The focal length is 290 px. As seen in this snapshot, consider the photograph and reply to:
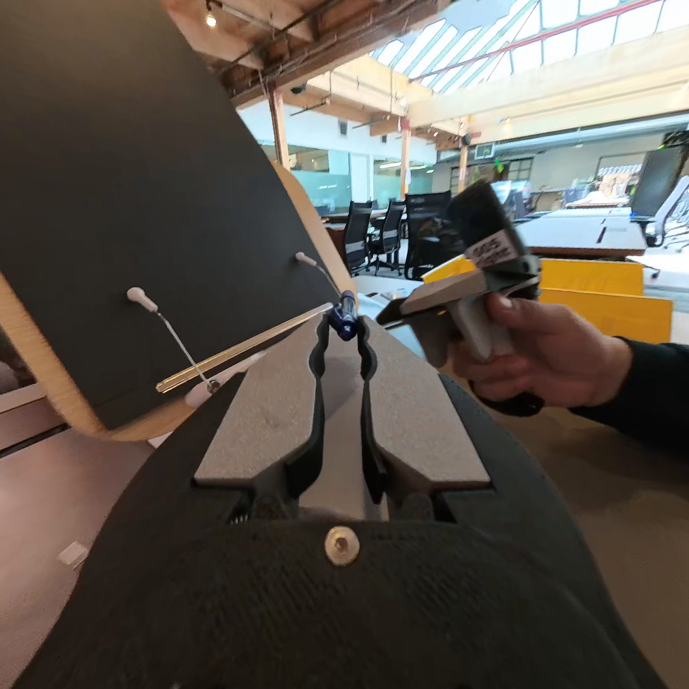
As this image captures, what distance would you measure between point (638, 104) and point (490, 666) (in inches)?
304.85

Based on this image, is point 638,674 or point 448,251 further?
point 448,251

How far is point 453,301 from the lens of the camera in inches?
7.30

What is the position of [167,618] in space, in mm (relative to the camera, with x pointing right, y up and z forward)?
(-26, -40, 42)

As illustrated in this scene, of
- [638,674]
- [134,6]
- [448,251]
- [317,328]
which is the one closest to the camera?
[638,674]

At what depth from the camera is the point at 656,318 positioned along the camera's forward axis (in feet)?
1.039

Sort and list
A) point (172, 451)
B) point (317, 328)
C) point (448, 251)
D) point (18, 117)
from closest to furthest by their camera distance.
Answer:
point (172, 451) < point (317, 328) < point (18, 117) < point (448, 251)

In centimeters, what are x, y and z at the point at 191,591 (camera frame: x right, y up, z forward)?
(-2.4, -3.8, 4.5)

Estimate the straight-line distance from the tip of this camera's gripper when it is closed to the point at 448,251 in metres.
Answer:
2.074

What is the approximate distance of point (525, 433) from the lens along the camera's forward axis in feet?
0.942

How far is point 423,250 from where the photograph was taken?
210.5cm

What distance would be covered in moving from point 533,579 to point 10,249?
0.283 meters

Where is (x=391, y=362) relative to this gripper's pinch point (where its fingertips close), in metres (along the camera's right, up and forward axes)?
(0.017, -0.021, -0.053)

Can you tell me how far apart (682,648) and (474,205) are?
30.6 cm

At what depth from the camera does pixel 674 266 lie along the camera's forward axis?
349.4 centimetres

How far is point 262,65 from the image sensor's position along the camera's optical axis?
4.836 m

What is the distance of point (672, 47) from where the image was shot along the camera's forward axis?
4116 millimetres

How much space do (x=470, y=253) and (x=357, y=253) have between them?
2.883m

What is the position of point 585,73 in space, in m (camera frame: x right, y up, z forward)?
(3.930, 4.422, 4.715)

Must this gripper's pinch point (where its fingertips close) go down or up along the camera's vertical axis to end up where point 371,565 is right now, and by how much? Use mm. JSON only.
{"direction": "down", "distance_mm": 51}

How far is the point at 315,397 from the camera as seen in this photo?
0.280ft

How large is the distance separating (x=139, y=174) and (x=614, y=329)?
1.721 feet

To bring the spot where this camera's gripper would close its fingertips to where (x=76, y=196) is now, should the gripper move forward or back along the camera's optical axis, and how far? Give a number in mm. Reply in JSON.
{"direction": "forward", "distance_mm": 57}

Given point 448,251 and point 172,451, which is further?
point 448,251

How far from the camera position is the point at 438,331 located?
229 mm

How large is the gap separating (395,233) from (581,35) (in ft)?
15.004

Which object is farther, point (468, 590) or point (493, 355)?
point (493, 355)
